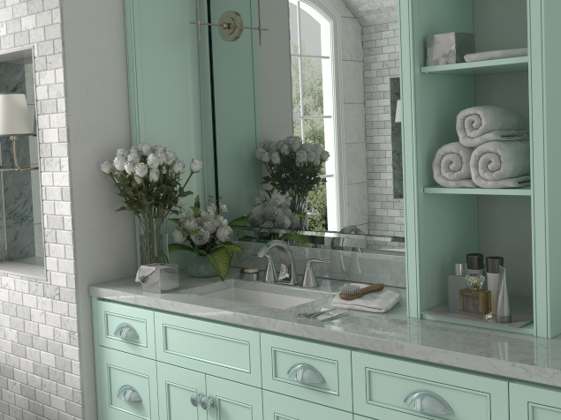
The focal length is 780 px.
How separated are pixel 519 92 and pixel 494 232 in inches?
20.9

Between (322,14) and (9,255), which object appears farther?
(9,255)

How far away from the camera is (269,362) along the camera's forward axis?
2867mm

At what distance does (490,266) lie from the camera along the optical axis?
2.71 metres

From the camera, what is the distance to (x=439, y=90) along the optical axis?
2823 millimetres

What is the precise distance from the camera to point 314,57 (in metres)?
3.49

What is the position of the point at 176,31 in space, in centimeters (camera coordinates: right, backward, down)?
(-52, -383, -89)

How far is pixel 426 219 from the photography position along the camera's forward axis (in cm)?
278

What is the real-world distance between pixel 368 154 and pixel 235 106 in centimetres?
81

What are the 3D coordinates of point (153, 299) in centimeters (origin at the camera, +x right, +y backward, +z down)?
(-53, -326, 37)

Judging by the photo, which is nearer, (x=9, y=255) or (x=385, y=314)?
(x=385, y=314)

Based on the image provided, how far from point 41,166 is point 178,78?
80cm

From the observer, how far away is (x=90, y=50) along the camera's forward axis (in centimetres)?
352

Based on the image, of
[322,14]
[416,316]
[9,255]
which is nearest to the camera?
[416,316]

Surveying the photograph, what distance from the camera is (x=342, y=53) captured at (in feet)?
11.1

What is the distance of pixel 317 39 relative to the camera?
11.4 ft

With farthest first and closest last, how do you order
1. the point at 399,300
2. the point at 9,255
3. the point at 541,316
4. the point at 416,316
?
the point at 9,255, the point at 399,300, the point at 416,316, the point at 541,316

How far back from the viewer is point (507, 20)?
291 cm

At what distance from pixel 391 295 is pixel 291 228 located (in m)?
0.79

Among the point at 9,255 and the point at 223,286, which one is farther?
the point at 9,255

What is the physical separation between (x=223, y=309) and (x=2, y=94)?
5.08 ft

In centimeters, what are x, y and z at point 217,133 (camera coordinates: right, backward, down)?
(-32, -394, -39)

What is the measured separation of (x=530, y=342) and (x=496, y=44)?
113 cm
